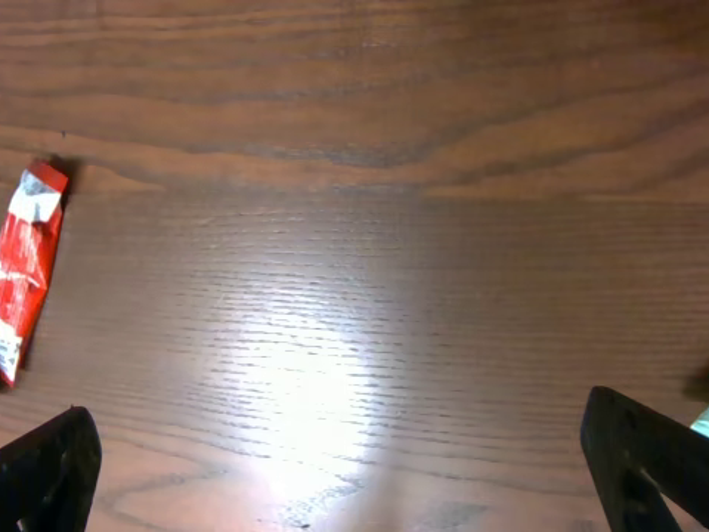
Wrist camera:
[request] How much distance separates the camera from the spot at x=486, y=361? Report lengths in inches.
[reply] ~10.3 inches.
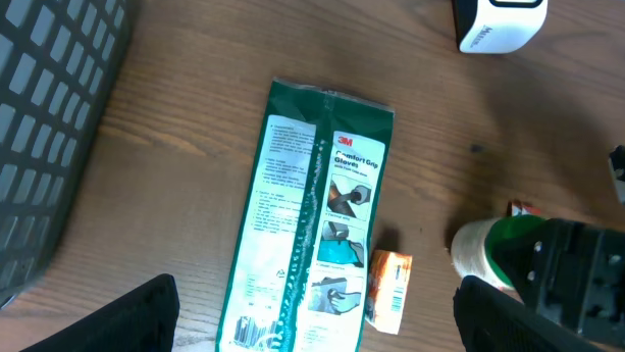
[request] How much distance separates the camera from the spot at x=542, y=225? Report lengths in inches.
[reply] ~9.1 inches.
